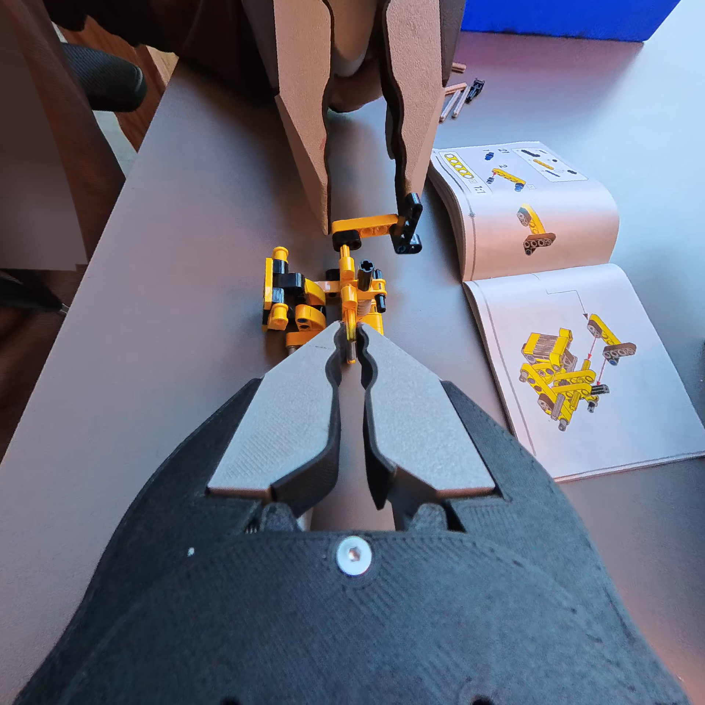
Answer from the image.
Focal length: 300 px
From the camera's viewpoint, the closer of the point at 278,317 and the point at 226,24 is the point at 278,317.
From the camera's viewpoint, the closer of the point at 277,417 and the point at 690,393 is the point at 277,417.
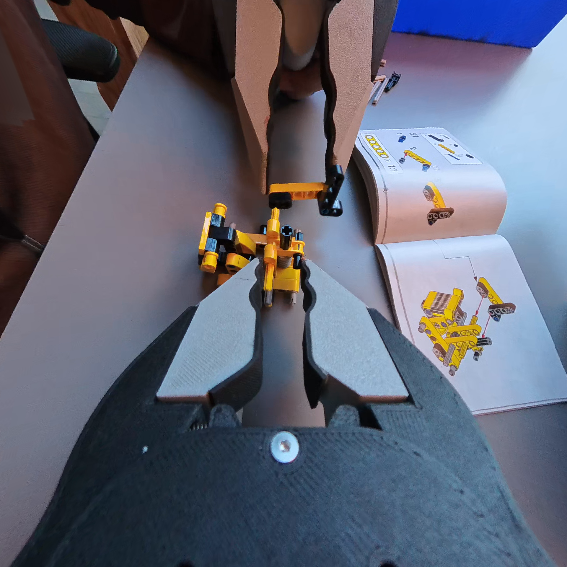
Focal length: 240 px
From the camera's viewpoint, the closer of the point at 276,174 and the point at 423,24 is the point at 276,174.
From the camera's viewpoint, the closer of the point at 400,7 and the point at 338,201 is the point at 338,201.
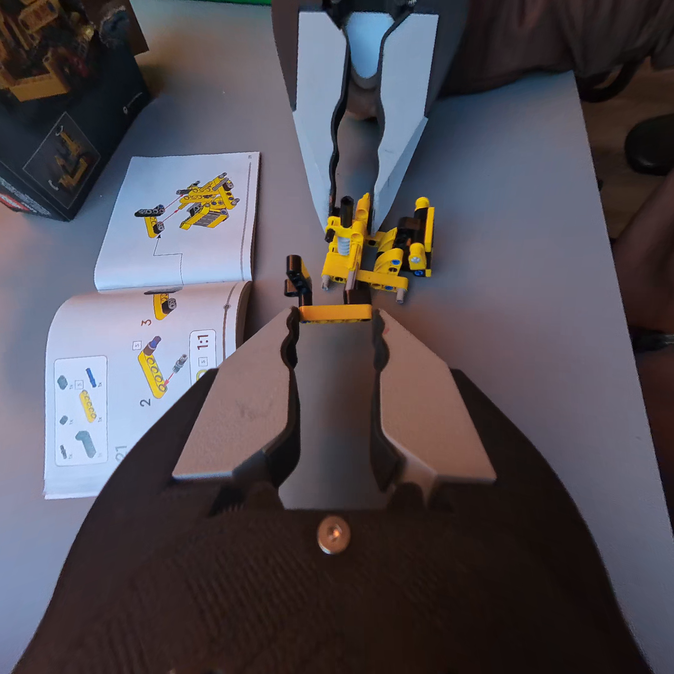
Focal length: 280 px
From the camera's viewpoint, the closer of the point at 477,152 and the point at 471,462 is the point at 471,462.
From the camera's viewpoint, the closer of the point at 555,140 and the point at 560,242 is the point at 560,242.
